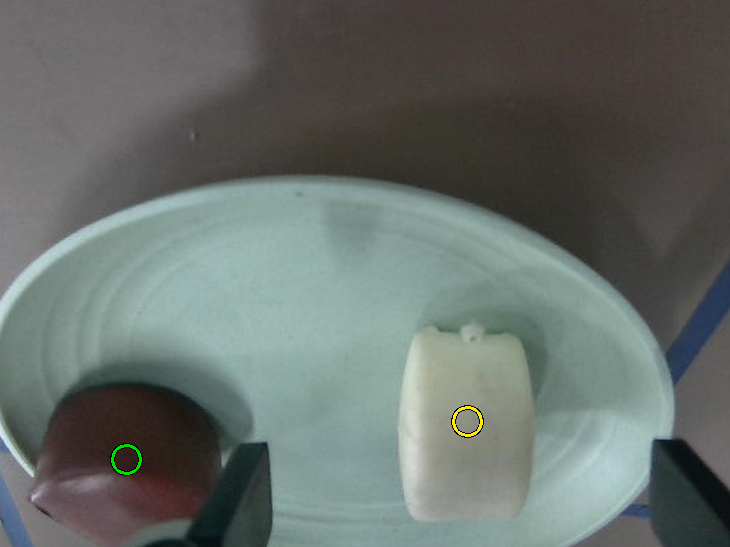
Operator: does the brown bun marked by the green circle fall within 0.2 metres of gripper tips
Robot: yes
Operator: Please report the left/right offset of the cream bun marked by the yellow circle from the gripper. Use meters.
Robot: right 0.004
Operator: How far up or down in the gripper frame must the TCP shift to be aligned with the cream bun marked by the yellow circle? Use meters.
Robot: up 0.007
